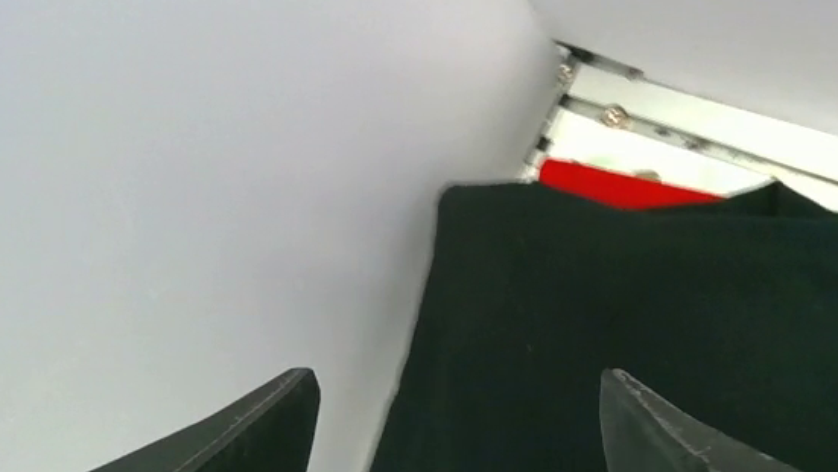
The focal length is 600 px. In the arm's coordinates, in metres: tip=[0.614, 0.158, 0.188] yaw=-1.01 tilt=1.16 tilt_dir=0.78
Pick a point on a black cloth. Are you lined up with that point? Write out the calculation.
Black cloth: at (741, 302)
Where the gripper would land if lowered straight down: (586, 406)
Gap right in the image ≈ 0.064 m
Gap up in the image ≈ 0.039 m
Image right, in the arm's axes = (cos(yaw), sin(yaw)) = (cos(-1.01), sin(-1.01)) = (0.532, -0.847)
Image up, in the arm's axes = (-sin(yaw), cos(yaw)) = (0.847, 0.532)
Move = gap right * image right + gap up * image up = 0.064 * (0.532, -0.847) + 0.039 * (0.847, 0.532) = (0.067, -0.033) m
Goal = tip + move = (0.614, 0.158) + (0.067, -0.033) = (0.681, 0.125) m
Length of the move = sqrt(0.067^2 + (-0.033)^2) = 0.075 m
Lined up (within 0.02 m)? 0.075 >= 0.02, so no
